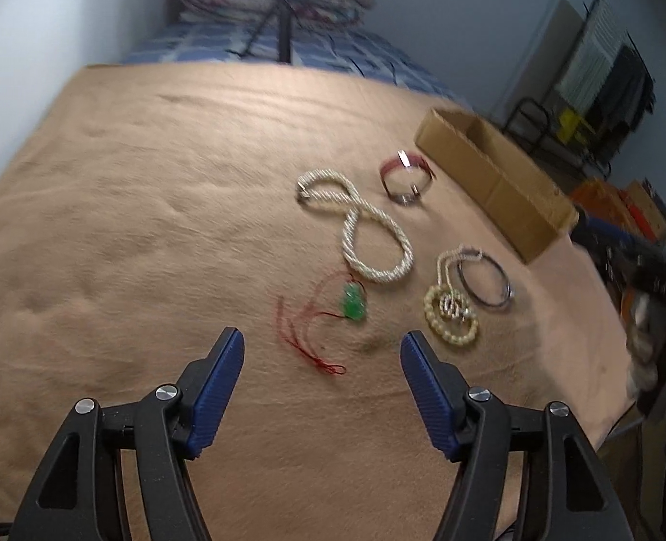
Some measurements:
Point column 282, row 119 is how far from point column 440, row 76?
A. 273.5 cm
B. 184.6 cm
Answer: B. 184.6 cm
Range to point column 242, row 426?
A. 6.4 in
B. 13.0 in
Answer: A. 6.4 in
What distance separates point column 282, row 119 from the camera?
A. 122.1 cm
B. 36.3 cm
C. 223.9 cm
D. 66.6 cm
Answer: B. 36.3 cm
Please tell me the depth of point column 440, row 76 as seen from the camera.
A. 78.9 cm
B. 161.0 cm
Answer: B. 161.0 cm
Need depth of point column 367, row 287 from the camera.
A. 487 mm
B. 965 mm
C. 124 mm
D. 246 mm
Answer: D. 246 mm
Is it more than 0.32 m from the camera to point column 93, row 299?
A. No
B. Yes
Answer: A. No
